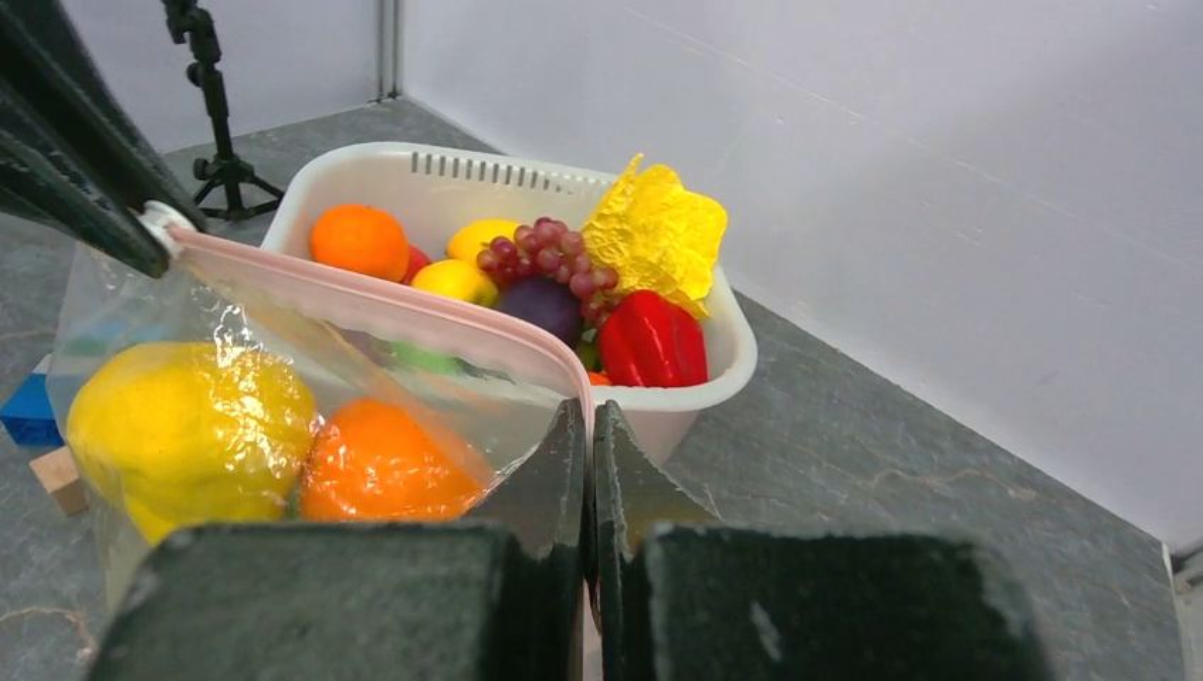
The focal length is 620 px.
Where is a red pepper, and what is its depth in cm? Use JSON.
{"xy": [649, 334], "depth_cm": 42.8}
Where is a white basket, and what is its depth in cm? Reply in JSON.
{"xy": [444, 187], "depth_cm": 54.9}
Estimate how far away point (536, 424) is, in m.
0.15
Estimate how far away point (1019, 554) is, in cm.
55.2
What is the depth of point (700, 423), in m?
0.58
